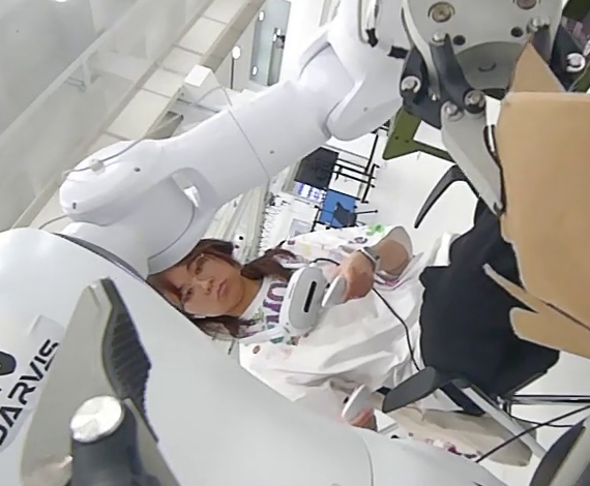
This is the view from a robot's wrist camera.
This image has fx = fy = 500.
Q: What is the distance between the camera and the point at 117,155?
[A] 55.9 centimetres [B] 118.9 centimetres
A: A
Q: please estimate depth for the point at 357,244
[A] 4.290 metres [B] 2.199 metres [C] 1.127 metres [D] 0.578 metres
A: C
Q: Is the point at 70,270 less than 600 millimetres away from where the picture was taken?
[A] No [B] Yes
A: B
